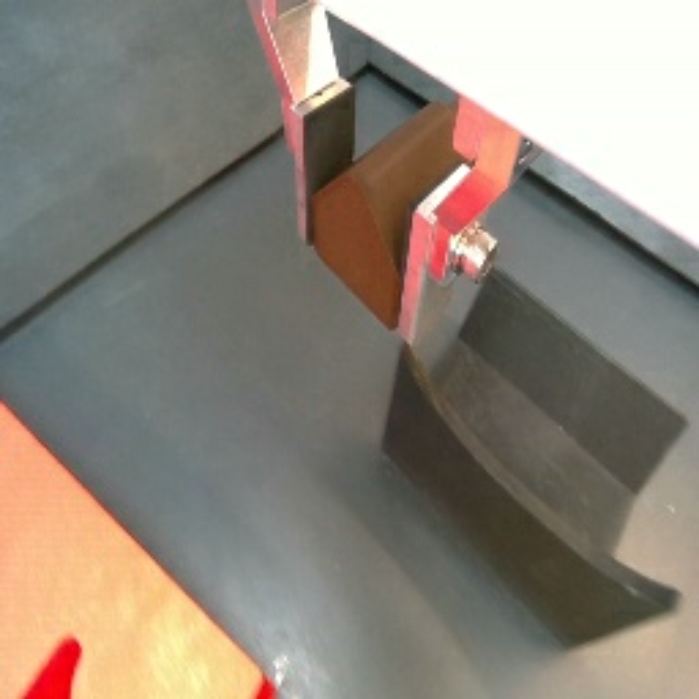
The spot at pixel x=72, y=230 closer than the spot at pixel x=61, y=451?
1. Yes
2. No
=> 2
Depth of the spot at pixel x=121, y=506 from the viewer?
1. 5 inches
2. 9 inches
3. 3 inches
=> 2
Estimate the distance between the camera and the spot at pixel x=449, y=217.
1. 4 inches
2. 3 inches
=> 1
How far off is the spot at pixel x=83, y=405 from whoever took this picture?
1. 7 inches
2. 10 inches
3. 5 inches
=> 2
